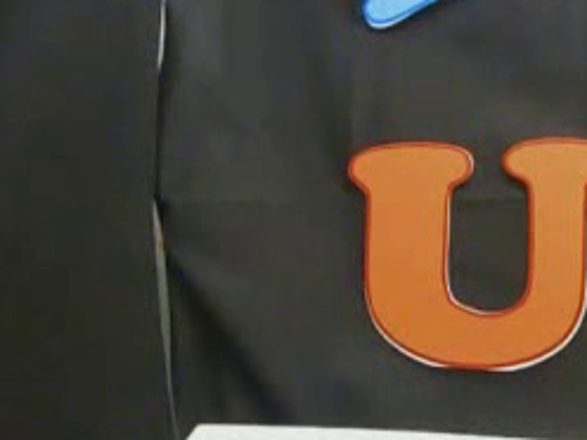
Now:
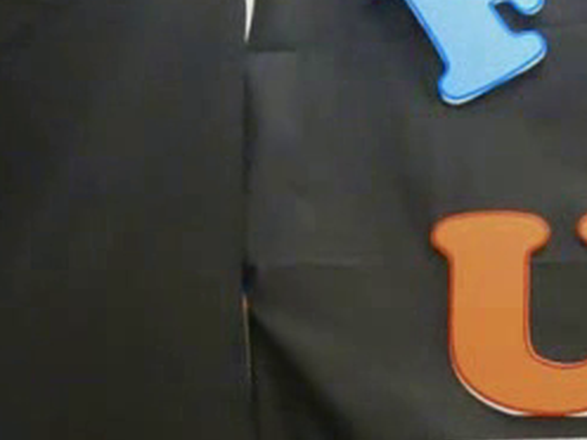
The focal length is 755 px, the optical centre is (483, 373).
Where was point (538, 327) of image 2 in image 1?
[458, 270]
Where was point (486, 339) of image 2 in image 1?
[403, 282]
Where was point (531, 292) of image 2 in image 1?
[451, 230]
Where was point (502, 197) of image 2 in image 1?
[425, 127]
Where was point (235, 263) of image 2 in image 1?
[151, 206]
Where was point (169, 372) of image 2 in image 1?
[74, 321]
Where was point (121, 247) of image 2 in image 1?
[21, 194]
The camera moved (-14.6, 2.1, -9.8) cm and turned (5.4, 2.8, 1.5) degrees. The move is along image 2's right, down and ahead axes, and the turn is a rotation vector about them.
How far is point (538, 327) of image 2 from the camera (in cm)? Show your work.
Match in image 1: (458, 270)
Lens distortion: too large to triangulate
Estimated depth: about 100.7 cm
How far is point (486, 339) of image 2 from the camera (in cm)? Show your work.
Match in image 1: (403, 282)
Lens distortion: too large to triangulate
Estimated depth: about 102.2 cm
